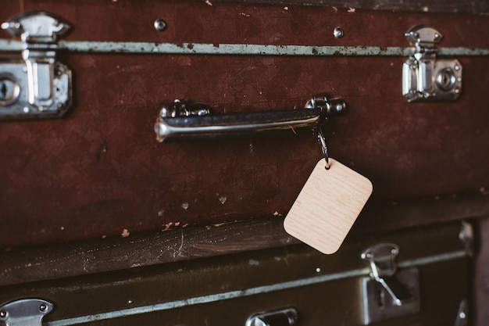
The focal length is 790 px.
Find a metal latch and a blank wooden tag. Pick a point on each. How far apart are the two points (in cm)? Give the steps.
Metal latch: pixel (430, 69), depth ~ 59.3 cm
Blank wooden tag: pixel (327, 206), depth ~ 54.8 cm
Offset across the image ~ 12.9 cm
Depth offset = 59.3 - 54.8 = 4.5 cm
Straight-line distance = sqrt(offset across the image**2 + depth offset**2) = sqrt(12.9**2 + 4.5**2) = 13.7 cm
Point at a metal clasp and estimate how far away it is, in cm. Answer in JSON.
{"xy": [387, 285], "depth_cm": 61.1}
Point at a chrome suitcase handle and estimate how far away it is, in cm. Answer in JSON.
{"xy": [240, 122], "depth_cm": 50.6}
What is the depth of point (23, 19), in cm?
47.4
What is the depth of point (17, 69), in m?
0.475
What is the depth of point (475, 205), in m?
0.640
